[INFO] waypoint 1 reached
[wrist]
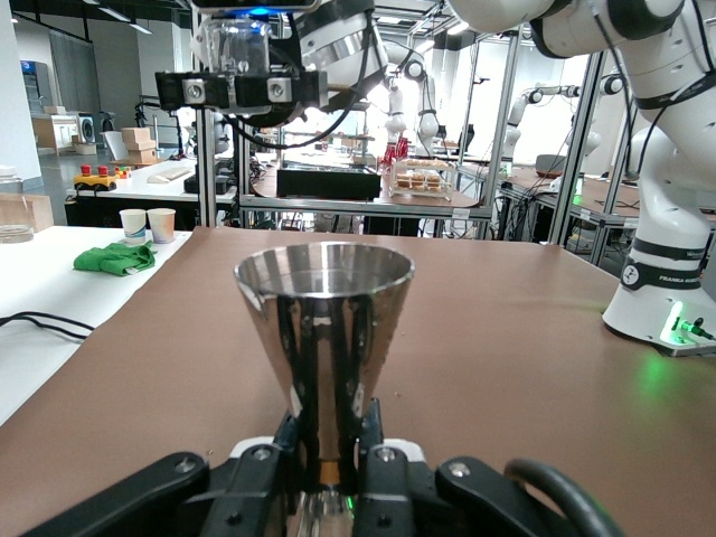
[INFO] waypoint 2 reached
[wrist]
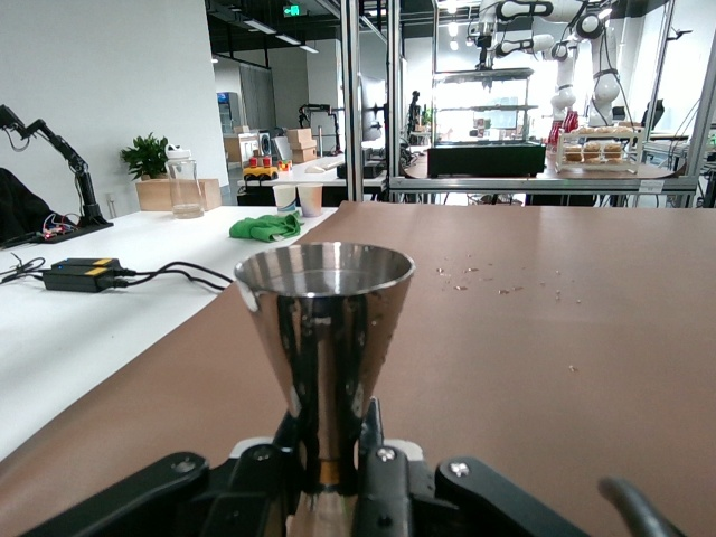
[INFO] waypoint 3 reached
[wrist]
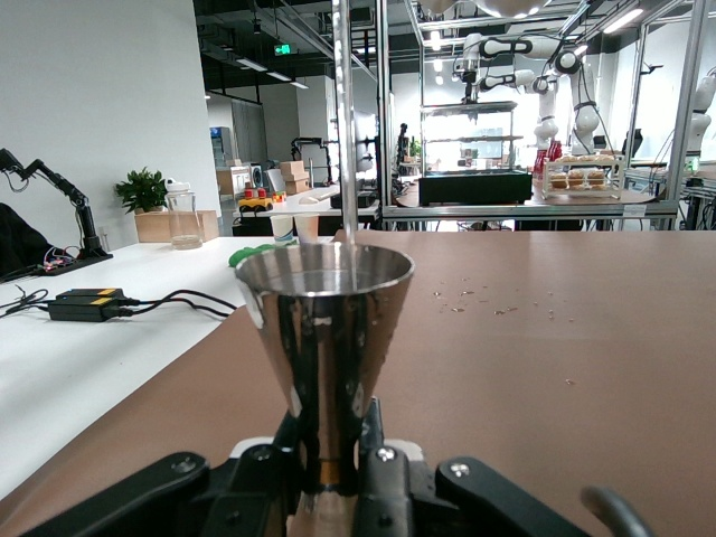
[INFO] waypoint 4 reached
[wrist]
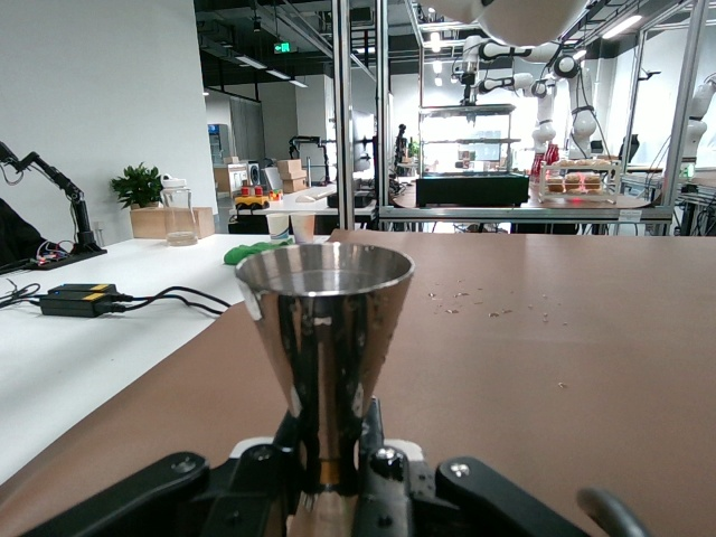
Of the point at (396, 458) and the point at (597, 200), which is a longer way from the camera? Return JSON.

{"value": "point at (597, 200)"}

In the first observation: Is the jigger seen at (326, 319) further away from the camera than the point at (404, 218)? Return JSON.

{"value": false}

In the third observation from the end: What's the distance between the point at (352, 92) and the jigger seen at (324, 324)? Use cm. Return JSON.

{"value_cm": 126.6}

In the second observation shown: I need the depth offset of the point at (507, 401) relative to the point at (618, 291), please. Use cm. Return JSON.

{"value_cm": -23.5}

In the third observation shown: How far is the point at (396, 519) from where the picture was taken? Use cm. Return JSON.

{"value_cm": 8.6}

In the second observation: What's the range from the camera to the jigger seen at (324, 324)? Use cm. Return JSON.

{"value_cm": 10.0}

